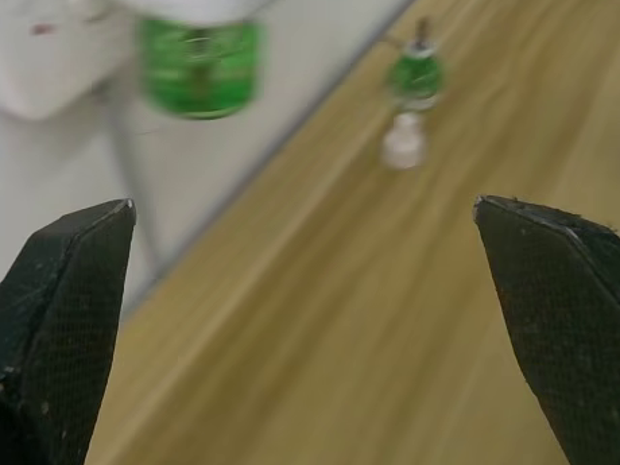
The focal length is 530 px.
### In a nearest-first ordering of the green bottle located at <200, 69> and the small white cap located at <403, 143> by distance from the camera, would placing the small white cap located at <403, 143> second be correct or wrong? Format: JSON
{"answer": "correct"}

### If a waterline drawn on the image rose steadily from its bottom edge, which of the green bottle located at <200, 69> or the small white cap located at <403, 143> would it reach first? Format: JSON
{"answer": "the small white cap"}

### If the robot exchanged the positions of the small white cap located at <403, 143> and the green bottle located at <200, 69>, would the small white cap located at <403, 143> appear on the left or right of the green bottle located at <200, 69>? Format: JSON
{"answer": "left"}

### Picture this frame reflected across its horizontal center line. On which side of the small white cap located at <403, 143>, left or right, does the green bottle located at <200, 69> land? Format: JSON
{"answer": "left"}

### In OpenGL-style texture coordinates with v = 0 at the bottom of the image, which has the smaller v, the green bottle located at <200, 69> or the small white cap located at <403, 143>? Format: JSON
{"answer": "the small white cap"}

